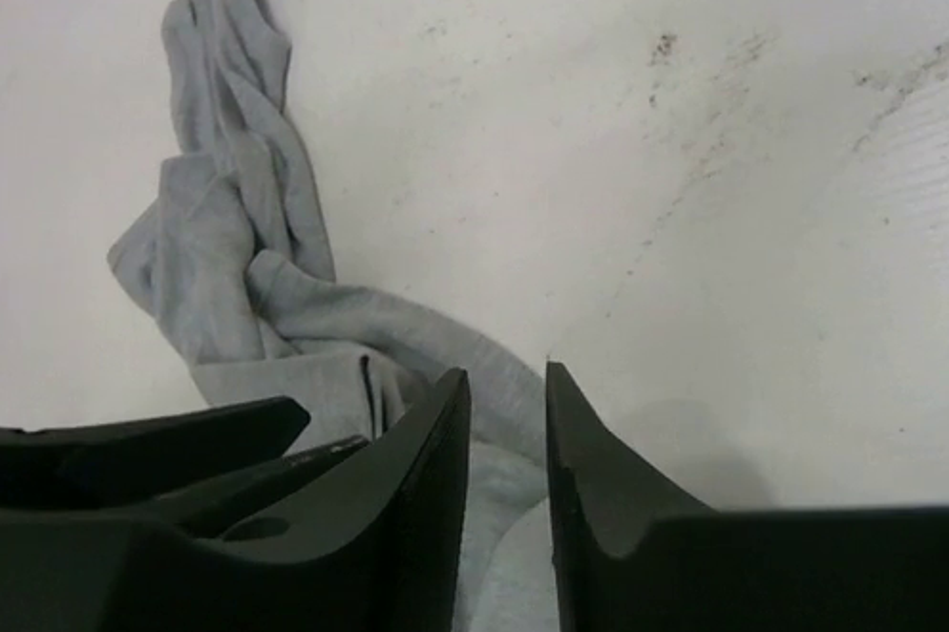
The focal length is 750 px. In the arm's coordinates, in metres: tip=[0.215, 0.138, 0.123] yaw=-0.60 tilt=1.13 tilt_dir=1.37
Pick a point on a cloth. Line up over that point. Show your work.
Cloth: pixel (228, 258)
Spot straight below the gripper: (738, 375)
Error right in the picture ≈ -0.216 m
Error up in the picture ≈ 0.054 m
Picture right, in the arm's axes = (cos(yaw), sin(yaw)) = (cos(-0.60), sin(-0.60)) = (0.825, -0.565)
Picture up, in the arm's axes = (-sin(yaw), cos(yaw)) = (0.565, 0.825)
Move = error right * picture right + error up * picture up = -0.216 * (0.825, -0.565) + 0.054 * (0.565, 0.825) = (-0.148, 0.167) m
Goal = tip + move = (0.215, 0.138) + (-0.148, 0.167) = (0.067, 0.305) m
Length of the move = sqrt((-0.148)^2 + 0.167^2) = 0.223 m
Already lined up (within 0.02 m)? 0.223 >= 0.02, so no
